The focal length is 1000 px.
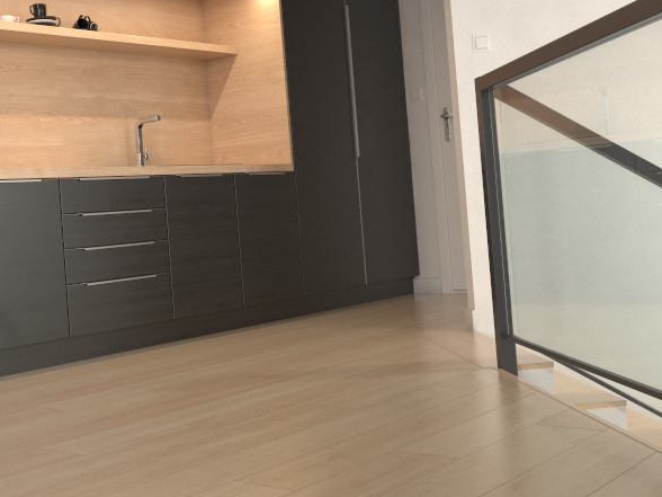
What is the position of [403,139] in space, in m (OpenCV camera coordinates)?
(0.46, -0.70, 6.43)

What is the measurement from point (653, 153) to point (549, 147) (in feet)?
2.09

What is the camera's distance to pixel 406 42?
6.44m

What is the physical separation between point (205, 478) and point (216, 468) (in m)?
0.09

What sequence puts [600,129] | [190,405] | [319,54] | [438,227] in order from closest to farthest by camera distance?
[600,129] < [190,405] < [319,54] < [438,227]

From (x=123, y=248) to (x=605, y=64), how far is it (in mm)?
2640

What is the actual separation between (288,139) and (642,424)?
2467mm

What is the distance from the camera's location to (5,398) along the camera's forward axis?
3521 millimetres

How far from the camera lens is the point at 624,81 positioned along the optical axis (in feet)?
7.85

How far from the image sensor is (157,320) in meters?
4.68

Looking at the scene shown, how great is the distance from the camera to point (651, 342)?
2394mm

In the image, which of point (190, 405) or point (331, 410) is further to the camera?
point (190, 405)

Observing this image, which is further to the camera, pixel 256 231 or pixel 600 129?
pixel 256 231

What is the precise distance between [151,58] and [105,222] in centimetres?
142

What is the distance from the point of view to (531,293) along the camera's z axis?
125 inches

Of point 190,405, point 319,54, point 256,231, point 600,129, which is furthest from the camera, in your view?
point 319,54

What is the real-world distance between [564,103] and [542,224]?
1.38ft

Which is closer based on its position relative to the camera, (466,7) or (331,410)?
(331,410)

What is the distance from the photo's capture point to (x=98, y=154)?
517cm

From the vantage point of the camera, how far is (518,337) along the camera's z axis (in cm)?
336

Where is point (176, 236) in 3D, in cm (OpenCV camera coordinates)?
(-75, -6, 479)

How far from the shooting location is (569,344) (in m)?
2.91

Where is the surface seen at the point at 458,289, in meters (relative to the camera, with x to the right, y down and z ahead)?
(0.79, 0.25, 6.36)
